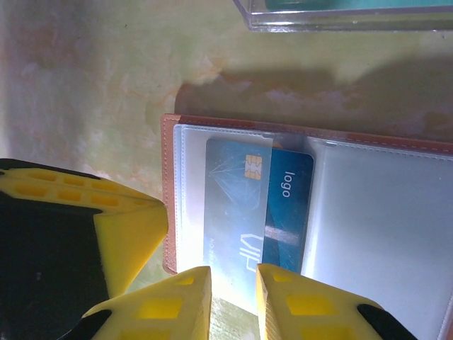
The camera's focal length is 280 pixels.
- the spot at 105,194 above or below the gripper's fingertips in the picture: above
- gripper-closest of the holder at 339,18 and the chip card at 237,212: the chip card
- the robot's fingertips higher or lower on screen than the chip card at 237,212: lower
